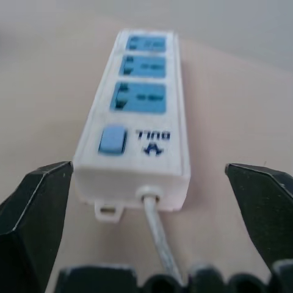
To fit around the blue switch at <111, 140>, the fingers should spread 13 mm.
